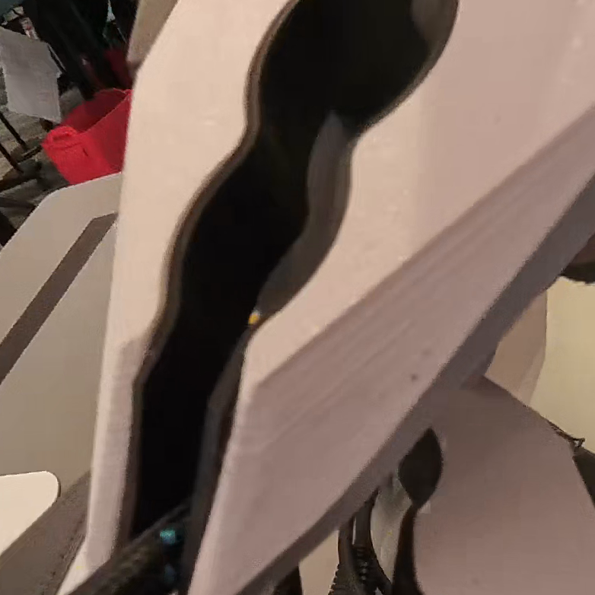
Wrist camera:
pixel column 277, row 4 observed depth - 9cm
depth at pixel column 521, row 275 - 6cm
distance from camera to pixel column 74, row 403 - 54cm
